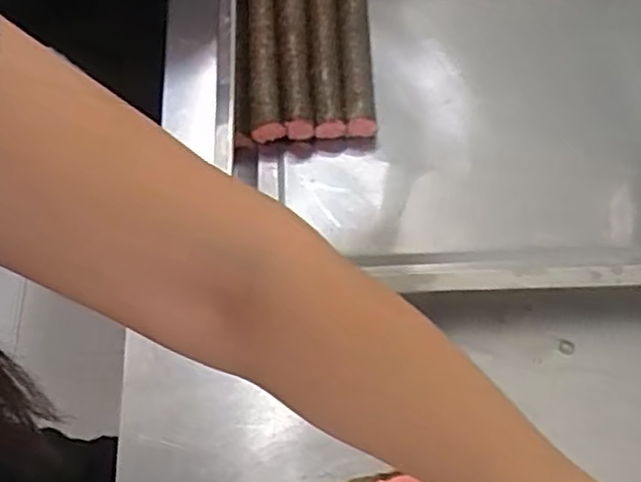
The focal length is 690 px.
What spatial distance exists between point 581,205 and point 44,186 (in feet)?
1.489

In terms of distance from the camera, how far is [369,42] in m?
0.617

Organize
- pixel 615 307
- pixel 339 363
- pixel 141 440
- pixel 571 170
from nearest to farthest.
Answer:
1. pixel 339 363
2. pixel 141 440
3. pixel 615 307
4. pixel 571 170

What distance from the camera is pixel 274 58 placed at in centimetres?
60.3

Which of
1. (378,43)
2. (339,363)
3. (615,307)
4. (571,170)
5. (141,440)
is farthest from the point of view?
(378,43)

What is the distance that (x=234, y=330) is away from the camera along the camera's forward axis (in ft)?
0.844

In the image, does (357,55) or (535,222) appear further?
(357,55)

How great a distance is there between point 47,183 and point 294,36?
433 mm

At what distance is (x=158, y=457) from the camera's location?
1.477 feet

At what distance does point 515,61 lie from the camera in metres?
0.699

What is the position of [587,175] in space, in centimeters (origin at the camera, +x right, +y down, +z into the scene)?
(22.3, -5.3, 58.3)

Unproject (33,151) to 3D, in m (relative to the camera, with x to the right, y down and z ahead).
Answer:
(-0.086, -0.026, 0.207)

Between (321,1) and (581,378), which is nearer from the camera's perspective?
(581,378)

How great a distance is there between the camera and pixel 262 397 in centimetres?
46.6

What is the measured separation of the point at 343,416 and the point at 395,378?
0.028 m

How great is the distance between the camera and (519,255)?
1.733ft

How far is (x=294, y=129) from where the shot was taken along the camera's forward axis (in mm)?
571

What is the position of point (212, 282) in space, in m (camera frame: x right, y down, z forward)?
(-0.039, 0.015, 0.246)

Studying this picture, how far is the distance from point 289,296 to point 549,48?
53.8 cm

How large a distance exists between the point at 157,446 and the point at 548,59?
0.522 m

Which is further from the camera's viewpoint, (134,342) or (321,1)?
(321,1)

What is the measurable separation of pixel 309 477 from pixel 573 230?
0.281m

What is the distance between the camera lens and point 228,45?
23.06 inches
